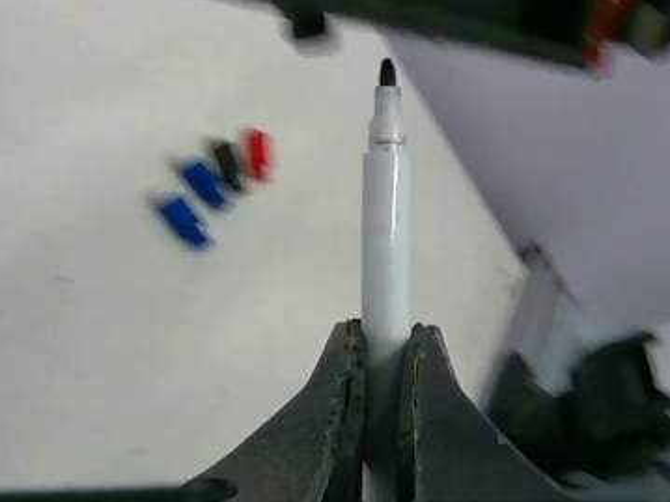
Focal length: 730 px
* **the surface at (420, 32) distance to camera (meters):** 0.129
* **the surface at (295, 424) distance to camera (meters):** 0.094
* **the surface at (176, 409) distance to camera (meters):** 0.366
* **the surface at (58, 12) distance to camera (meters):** 0.411
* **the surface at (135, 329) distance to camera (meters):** 0.366
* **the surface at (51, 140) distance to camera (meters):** 0.374
